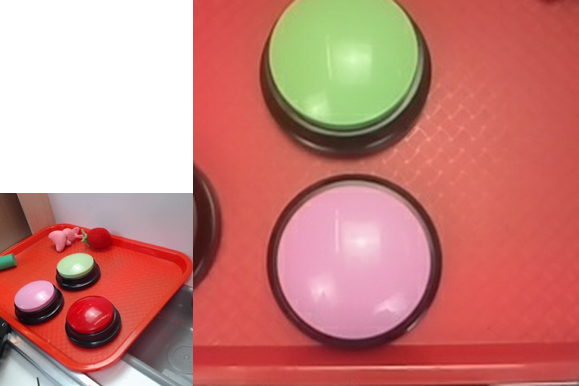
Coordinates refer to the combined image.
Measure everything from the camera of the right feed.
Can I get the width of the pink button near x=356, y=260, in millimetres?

79 millimetres.

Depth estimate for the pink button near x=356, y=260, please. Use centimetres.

25 centimetres.

